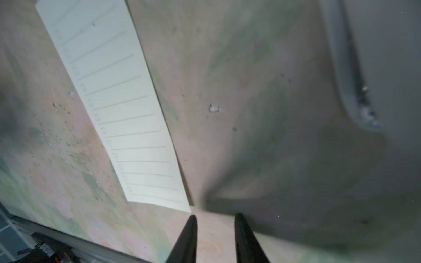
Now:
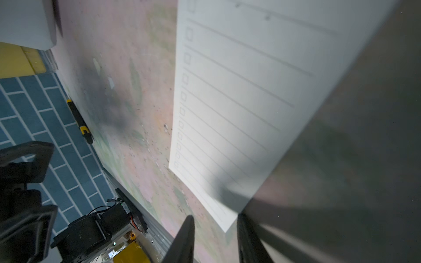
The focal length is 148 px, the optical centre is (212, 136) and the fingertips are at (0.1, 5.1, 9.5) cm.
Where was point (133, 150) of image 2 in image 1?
[36, 156]
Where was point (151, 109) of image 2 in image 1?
[38, 92]
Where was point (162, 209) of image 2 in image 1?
[84, 215]
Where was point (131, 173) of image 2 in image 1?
[43, 191]
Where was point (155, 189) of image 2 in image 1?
[70, 192]
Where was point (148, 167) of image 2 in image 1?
[55, 167]
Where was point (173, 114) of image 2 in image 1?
[57, 87]
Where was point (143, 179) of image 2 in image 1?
[56, 189]
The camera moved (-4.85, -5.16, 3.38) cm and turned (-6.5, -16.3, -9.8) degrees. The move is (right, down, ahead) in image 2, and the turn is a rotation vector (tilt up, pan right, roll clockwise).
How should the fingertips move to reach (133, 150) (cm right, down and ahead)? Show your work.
Match in image 1: (36, 156)
Lens distortion: small
With the camera's turn undone = (36, 156) rotated by (6.5, 16.3, 9.8) degrees = (114, 116)
Parallax in y = 116 − 150 = -34 px
Pixels from centre = 116 − 136 = -20 px
Depth = (focal length × move down − pixels from centre × move ahead) ÷ parallax = (148 × (-5.16) − (-20) × 3.38) ÷ (-34) = (-763.68 − (-67.6)) ÷ (-34) = -696.08 ÷ (-34) = 20.5 cm
Right of the camera ≈ -11.0 cm
Down from the camera ≈ 1.8 cm
Offset = (right, down, depth) − fingertips = (-11.0, 1.8, 20.5) − (0.1, 5.1, 9.5) = (-11.1, -3.3, 11.0) cm
If I closed now, would that point be between the fingertips? no
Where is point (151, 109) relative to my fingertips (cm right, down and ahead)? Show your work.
Match in image 1: (38, 92)
Lens distortion: small
With the camera's turn undone = (38, 92) rotated by (6.5, 16.3, 9.8) degrees = (118, 65)
Parallax in y = 65 − 109 = -44 px
Pixels from centre = 65 − 136 = -71 px
Depth = (focal length × move down − pixels from centre × move ahead) ÷ parallax = (148 × (-5.16) − (-71) × 3.38) ÷ (-44) = (-763.68 − (-239.98)) ÷ (-44) = -523.7 ÷ (-44) = 11.9 cm
Right of the camera ≈ -4.9 cm
Down from the camera ≈ -2.0 cm
Offset = (right, down, depth) − fingertips = (-4.9, -2.0, 11.9) − (0.1, 5.1, 9.5) = (-5.0, -7.1, 2.4) cm
If I closed now, would that point be between the fingertips? no
